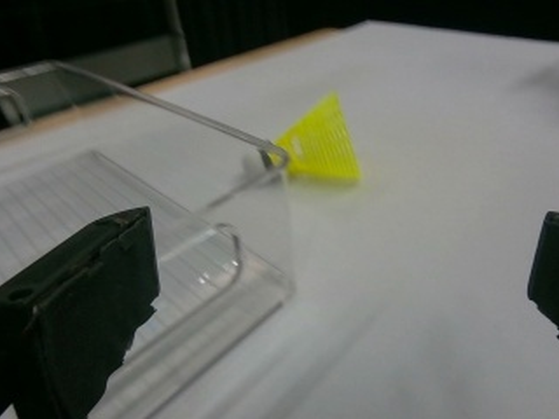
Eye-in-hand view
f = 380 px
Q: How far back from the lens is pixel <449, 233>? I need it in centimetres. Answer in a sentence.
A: The depth of pixel <449, 233> is 22.5 cm.
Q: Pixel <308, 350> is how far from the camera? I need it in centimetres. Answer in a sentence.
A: Along the camera's viewing axis, pixel <308, 350> is 17.2 cm out.
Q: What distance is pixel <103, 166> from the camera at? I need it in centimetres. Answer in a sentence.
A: From where the picture was taken, pixel <103, 166> is about 32.5 cm away.
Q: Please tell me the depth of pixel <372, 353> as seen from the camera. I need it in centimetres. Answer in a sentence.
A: Pixel <372, 353> has a depth from the camera of 16.7 cm.
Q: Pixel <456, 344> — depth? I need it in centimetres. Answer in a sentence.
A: Relative to the camera, pixel <456, 344> sits at a depth of 16.6 cm.
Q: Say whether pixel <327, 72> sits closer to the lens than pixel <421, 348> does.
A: no
